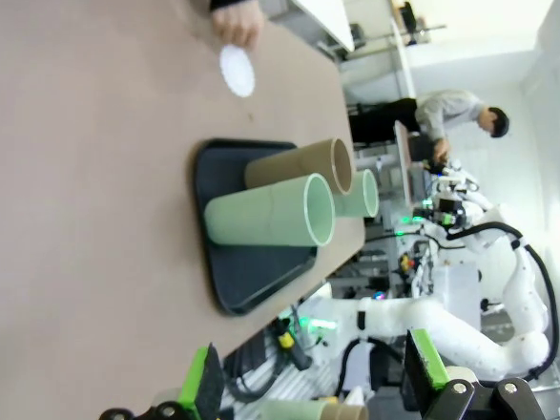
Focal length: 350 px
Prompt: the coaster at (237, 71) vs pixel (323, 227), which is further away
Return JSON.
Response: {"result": "coaster at (237, 71)"}

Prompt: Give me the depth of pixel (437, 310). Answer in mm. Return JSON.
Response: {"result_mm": 829}

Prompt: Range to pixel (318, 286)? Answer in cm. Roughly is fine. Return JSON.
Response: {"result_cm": 109}

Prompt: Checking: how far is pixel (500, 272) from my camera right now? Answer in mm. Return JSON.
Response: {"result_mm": 4061}

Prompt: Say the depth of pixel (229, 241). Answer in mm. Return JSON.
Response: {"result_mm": 464}

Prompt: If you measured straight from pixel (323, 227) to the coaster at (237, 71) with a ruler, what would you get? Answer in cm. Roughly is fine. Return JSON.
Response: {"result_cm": 32}

